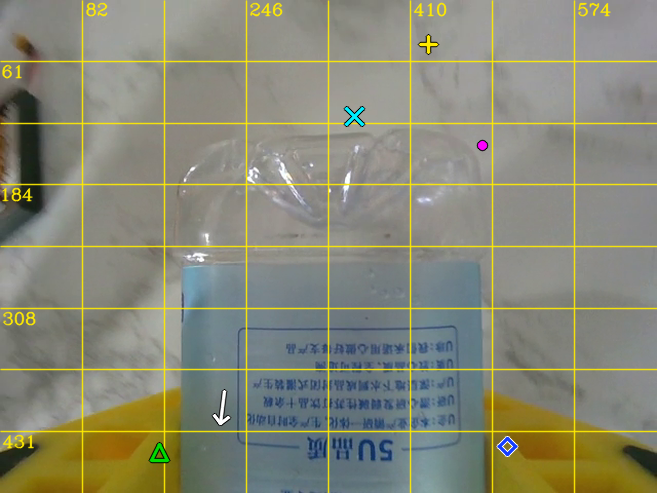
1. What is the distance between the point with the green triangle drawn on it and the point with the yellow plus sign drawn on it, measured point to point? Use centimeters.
The real-world distance between the point with the green triangle drawn on it and the point with the yellow plus sign drawn on it is approximately 23.5cm.
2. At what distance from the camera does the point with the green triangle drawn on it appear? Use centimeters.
The point with the green triangle drawn on it appears at a camera distance of 6.3cm.
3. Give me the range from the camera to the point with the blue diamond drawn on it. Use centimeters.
From the lens, the point with the blue diamond drawn on it is about 6.4cm away.
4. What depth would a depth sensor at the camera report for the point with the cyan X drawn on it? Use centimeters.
Looking through the camera, the point with the cyan X drawn on it is about 23.2cm away.
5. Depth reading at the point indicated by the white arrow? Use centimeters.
Seen from the camera, the point indicated by the white arrow lies at a depth of 6.2cm.
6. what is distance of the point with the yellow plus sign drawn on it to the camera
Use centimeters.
The camera is separated from the point with the yellow plus sign drawn on it by 22.6cm.
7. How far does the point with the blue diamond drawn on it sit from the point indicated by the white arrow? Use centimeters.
Straight-line distance, the point indicated by the white arrow to the point with the blue diamond drawn on it: 4.6cm.
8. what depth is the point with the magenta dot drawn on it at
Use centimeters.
Seen from the camera, the point with the magenta dot drawn on it lies at a depth of 19.6cm.
